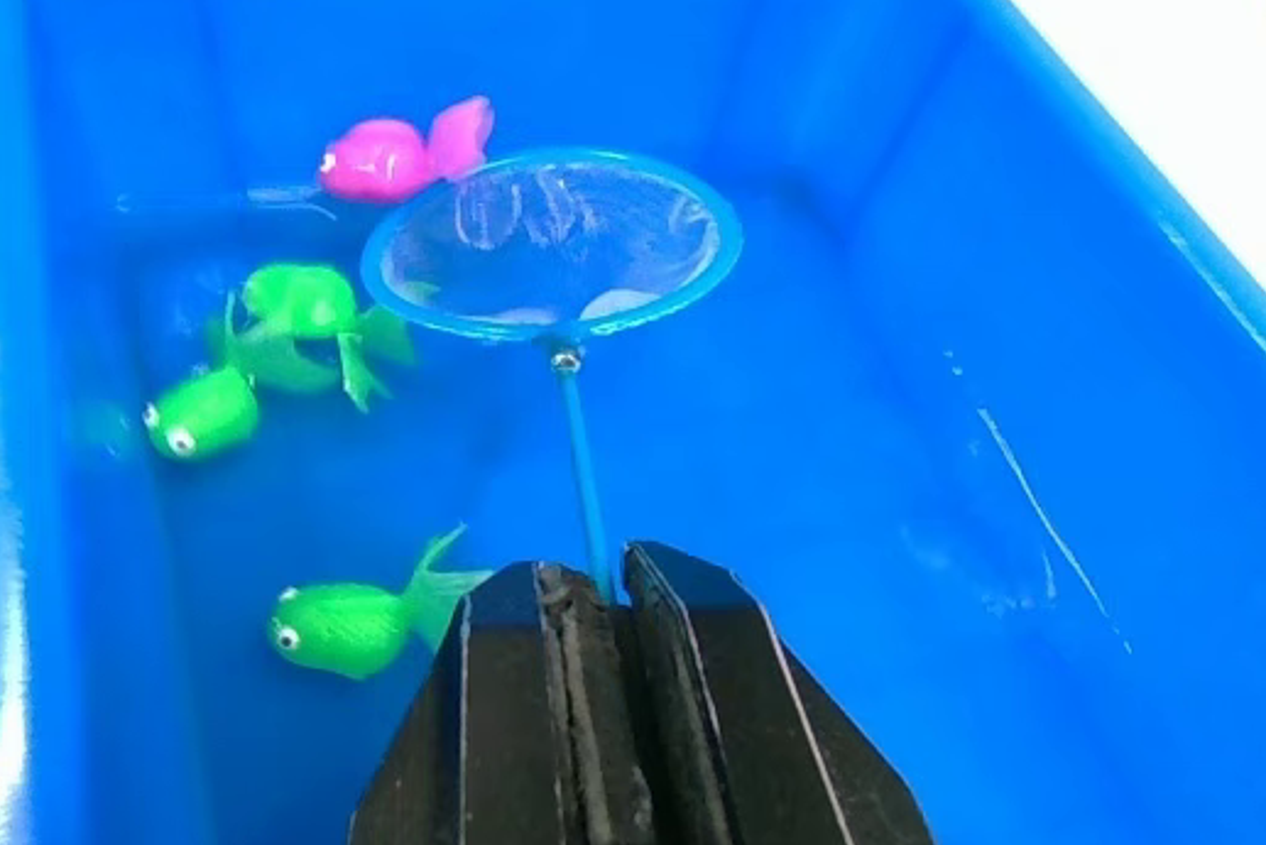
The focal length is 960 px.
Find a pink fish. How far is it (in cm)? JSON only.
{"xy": [380, 162], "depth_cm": 21.9}
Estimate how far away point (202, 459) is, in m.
0.202
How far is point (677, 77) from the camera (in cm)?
22.6
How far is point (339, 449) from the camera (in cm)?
20.6
